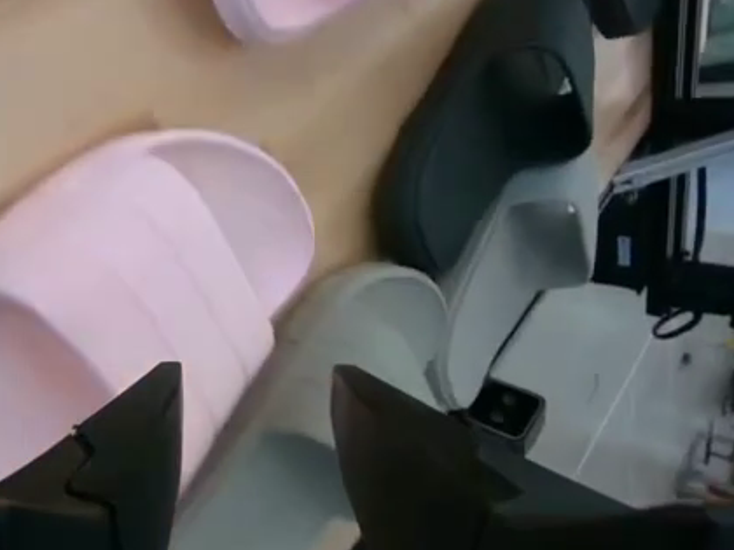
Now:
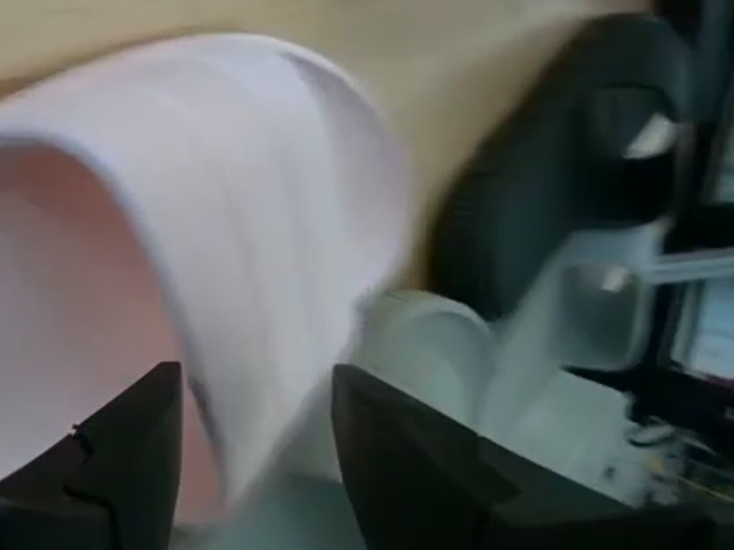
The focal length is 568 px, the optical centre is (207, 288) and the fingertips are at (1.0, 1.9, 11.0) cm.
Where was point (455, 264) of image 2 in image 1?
[394, 233]
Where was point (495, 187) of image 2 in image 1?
[416, 167]
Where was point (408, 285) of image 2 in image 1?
[352, 261]
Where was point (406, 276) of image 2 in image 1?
[349, 253]
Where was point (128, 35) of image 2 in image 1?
[71, 145]
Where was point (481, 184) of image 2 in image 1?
[404, 165]
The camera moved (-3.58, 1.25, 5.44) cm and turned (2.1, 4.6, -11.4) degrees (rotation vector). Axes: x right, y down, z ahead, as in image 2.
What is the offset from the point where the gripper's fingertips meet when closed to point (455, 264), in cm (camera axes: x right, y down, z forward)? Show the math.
In image 1: (394, 233)
Lens distortion: small
Corrected for the turn = (394, 233) rotated by (-2.1, -4.6, 11.4) degrees = (350, 287)
Shift in x = 350 − 455 = -105 px
Pixels from centre = 350 − 207 = 143 px
Depth = (focal length × move right − pixels from centre × move ahead) / shift = (568 × (-3.58) − 143 × 5.44) / (-105) = (-2033.44 − 777.92) / (-105) = -2811.36 / (-105) = 26.8 cm
Right of the camera = (x − centre x) × depth / focal length = (455 − 207) × 26.8 / 568 = 11.7 cm
Down from the camera = (y − centre y) × depth / focal length = (264 − 288) × 26.8 / 568 = -1.1 cm
Offset = (right, down, depth) − fingertips = (11.7, -1.1, 26.8) − (1.0, 1.9, 11.0) = (10.7, -3.0, 15.8) cm
Between the fingers? no
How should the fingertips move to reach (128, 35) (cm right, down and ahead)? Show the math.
In image 1: (71, 145)
Lens distortion: small
Corrected for the turn = (71, 145) rotated by (-2.1, -4.6, 11.4) degrees = (53, 135)
Shift in y = 135 − 35 = 100 px
Pixels from centre = 135 − 288 = -153 px
Depth = (focal length × move down − pixels from centre × move ahead) / shift = (568 × 1.25 − (-153) × 5.44) / 100 = (710 − (-832.32)) / 100 = 1542.32 / 100 = 15.4 cm
Right of the camera = (x − centre x) × depth / focal length = (128 − 207) × 15.4 / 568 = -2.1 cm
Down from the camera = (y − centre y) × depth / focal length = (35 − 288) × 15.4 / 568 = -6.9 cm
Offset = (right, down, depth) − fingertips = (-2.1, -6.9, 15.4) − (1.0, 1.9, 11.0) = (-3.1, -8.8, 4.4) cm
Between the fingers? no
